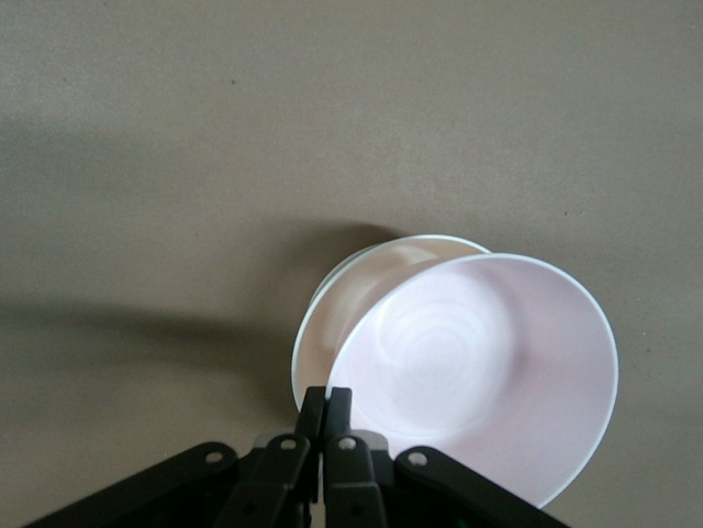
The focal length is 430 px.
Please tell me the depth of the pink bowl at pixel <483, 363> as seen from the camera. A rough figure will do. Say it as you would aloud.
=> Twenty centimetres
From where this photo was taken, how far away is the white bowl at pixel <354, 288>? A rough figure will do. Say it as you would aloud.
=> Twenty-two centimetres
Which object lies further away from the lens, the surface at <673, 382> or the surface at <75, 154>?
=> The surface at <673, 382>
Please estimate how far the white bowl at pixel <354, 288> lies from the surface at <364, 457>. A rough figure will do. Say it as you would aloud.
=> Eleven centimetres
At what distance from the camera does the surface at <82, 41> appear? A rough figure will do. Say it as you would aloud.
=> Seventeen centimetres
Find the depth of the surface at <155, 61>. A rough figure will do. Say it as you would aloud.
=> Eighteen centimetres
